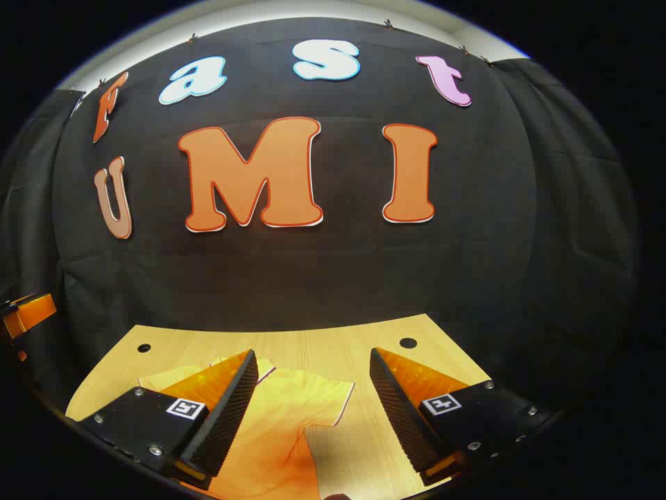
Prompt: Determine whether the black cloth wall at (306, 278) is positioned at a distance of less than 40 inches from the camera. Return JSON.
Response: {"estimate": true}

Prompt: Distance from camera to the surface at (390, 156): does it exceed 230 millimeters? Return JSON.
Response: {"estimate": true}

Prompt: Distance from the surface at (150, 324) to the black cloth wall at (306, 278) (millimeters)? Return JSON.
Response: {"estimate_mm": 607}

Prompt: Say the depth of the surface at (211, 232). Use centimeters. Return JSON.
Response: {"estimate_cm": 49}

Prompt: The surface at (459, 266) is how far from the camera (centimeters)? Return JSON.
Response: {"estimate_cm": 63}

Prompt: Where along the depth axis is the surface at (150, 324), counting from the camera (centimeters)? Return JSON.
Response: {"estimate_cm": 54}

